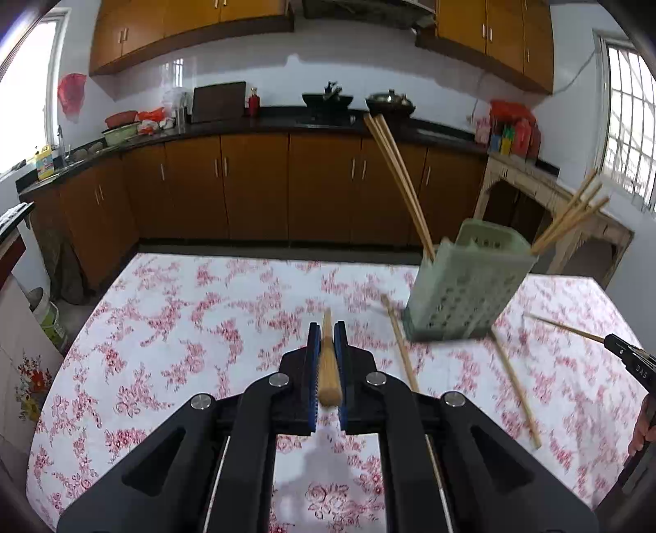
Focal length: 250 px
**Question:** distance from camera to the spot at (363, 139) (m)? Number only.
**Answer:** 1.217

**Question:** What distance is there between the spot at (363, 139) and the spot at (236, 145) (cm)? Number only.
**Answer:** 68.3

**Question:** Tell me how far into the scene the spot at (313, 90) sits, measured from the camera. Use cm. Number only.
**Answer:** 149.1

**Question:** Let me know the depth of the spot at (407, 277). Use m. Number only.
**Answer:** 0.400

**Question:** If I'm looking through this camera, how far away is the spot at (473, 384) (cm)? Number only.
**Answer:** 24.3

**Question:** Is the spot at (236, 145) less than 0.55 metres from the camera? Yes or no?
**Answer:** No

